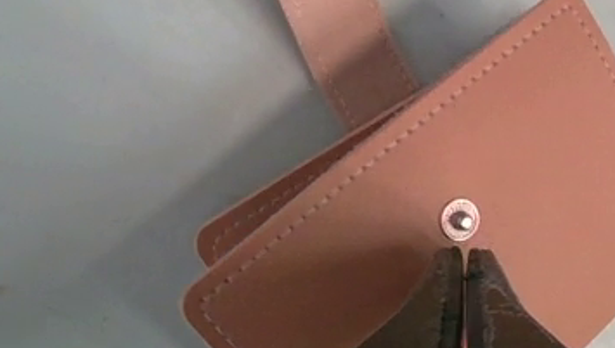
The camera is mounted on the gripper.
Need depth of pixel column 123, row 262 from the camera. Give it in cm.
16cm.

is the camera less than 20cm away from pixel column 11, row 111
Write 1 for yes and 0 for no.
1

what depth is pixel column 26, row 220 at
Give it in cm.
16cm.

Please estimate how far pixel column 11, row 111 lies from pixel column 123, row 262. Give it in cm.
4cm.

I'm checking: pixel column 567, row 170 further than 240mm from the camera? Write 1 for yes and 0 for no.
0

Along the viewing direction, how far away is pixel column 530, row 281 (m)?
0.16m.

